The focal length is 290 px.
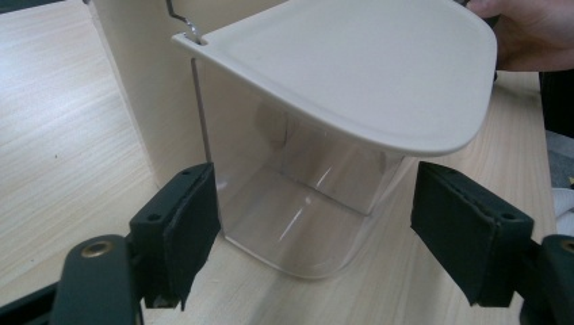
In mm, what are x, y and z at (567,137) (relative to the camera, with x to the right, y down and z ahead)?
(1321, -119, 1374)

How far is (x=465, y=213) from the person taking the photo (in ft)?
0.250

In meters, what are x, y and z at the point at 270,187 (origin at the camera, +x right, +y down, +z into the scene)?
(-0.012, 0.018, 0.212)

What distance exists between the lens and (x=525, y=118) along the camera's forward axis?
1.030 feet

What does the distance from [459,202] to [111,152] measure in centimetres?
22.8

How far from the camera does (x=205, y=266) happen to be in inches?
6.62

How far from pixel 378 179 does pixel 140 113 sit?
0.171 m

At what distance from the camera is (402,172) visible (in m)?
0.237

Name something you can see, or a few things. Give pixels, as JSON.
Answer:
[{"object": "flat rounded lid", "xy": [366, 67]}]

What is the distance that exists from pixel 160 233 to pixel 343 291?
131mm

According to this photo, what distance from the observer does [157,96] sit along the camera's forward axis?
125 mm

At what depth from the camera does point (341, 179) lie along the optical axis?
0.738 ft

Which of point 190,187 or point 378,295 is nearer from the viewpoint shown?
point 190,187

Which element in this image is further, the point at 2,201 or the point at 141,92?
the point at 2,201

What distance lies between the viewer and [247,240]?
0.594 feet

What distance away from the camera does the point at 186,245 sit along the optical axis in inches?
2.97

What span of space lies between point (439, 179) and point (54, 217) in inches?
8.31

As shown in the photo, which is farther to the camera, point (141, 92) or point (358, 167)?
point (358, 167)
